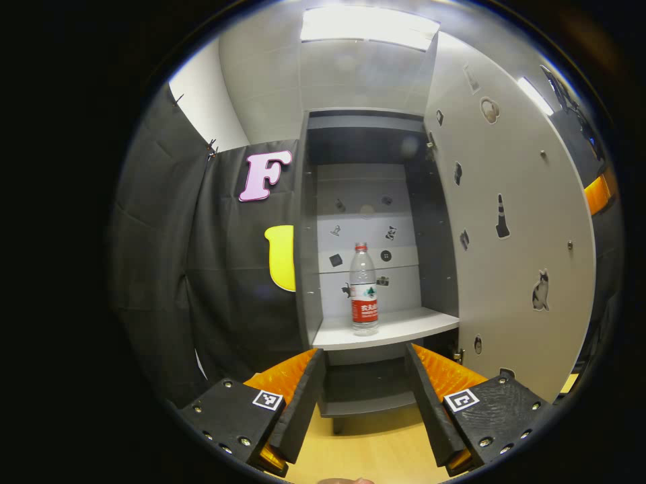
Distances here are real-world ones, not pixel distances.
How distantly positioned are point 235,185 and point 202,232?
328mm

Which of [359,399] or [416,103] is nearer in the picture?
[359,399]

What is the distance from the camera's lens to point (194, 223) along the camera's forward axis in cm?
101.4

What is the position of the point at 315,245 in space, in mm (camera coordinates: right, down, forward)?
(-24, 10, 638)

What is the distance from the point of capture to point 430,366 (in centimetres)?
10.2

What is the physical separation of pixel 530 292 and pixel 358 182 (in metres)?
0.674

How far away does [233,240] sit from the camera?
94.7cm

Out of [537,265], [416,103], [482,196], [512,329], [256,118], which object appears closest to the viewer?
[537,265]

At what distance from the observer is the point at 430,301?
1.870 feet

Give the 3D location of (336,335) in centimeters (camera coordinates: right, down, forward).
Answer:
(2.3, 23.8, 44.3)

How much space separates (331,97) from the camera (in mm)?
1978

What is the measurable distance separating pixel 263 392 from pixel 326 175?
0.773 m

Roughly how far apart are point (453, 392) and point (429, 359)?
0.137ft

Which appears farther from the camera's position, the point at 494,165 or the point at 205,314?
the point at 205,314

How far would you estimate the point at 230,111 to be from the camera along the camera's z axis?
204.5 centimetres

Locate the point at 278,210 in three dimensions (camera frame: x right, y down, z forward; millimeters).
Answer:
(-213, -168, 984)

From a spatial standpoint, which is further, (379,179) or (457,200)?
(379,179)

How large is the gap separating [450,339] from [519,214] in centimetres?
39.5

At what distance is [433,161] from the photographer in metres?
0.482

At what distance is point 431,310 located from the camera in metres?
0.549

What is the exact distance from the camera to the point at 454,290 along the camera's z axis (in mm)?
420

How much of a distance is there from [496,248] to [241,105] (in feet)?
9.831

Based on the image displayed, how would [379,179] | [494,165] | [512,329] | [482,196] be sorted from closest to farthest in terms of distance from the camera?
[512,329], [494,165], [482,196], [379,179]
